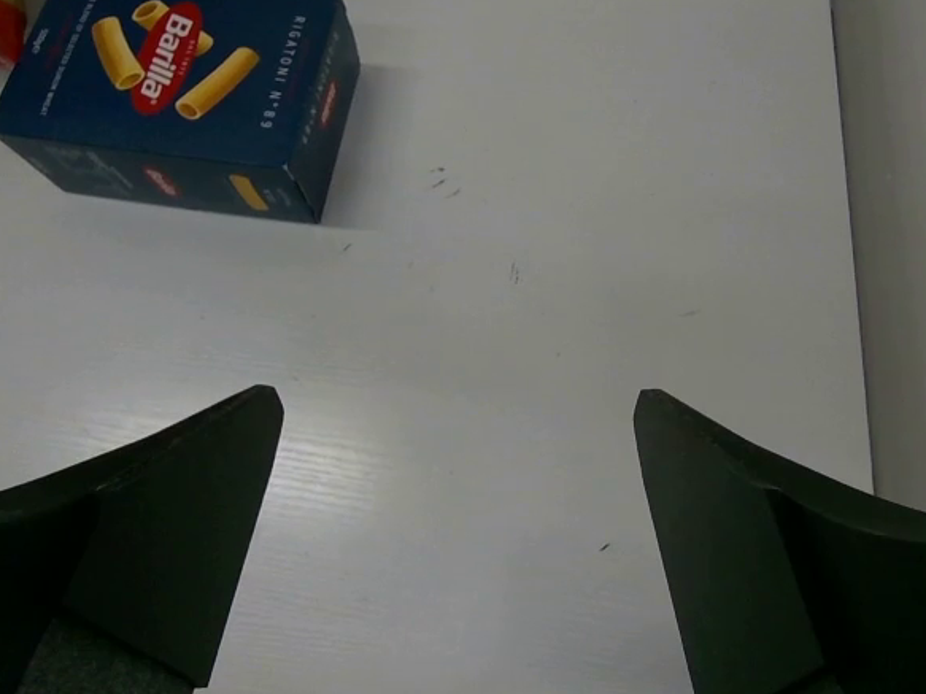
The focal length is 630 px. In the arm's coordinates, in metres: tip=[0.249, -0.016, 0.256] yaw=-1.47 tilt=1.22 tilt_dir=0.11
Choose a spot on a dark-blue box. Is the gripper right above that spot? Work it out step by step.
Dark-blue box: at (173, 91)
Where the gripper would land: (479, 489)
Gap right in the picture ≈ -0.190 m
Gap up in the picture ≈ 0.232 m
Picture right, in the arm's axes = (cos(yaw), sin(yaw)) = (cos(-1.47), sin(-1.47)) = (0.101, -0.995)
Picture up, in the arm's axes = (-sin(yaw), cos(yaw)) = (0.995, 0.101)
Move = gap right × picture right + gap up × picture up = -0.190 × (0.101, -0.995) + 0.232 × (0.995, 0.101) = (0.212, 0.212) m
Target = tip + move = (0.249, -0.016) + (0.212, 0.212) = (0.461, 0.196) m
Distance to move = √(0.212² + 0.212²) = 0.300 m
Lined up (within 0.02 m)? 0.300 ≥ 0.02, so no
